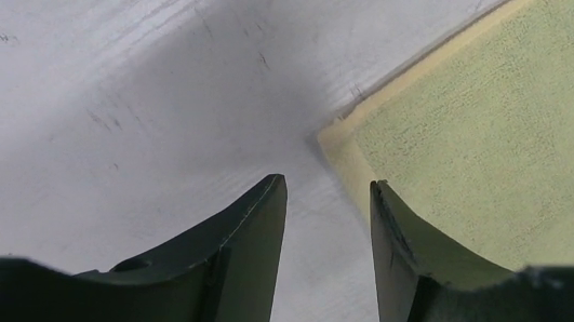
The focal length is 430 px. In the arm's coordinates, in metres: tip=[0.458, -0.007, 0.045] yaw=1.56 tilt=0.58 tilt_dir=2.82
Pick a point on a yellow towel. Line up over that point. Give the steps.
Yellow towel: pixel (533, 138)
Going straight down, the gripper lands at: (315, 156)
Gap right in the picture: about 0.101 m
Gap up in the picture: about 0.001 m
Picture right, in the arm's axes = (cos(yaw), sin(yaw)) = (cos(1.56), sin(1.56)) = (0.011, 1.000)
Picture up, in the arm's axes = (-sin(yaw), cos(yaw)) = (-1.000, 0.011)
Move = gap right * picture right + gap up * picture up = 0.101 * (0.011, 1.000) + 0.001 * (-1.000, 0.011) = (0.000, 0.101) m
New position = tip + move = (0.458, -0.007) + (0.000, 0.101) = (0.458, 0.094) m
Length of the move = sqrt(0.000^2 + 0.101^2) = 0.101 m
Already lined up (within 0.02 m)? 0.101 >= 0.02, so no
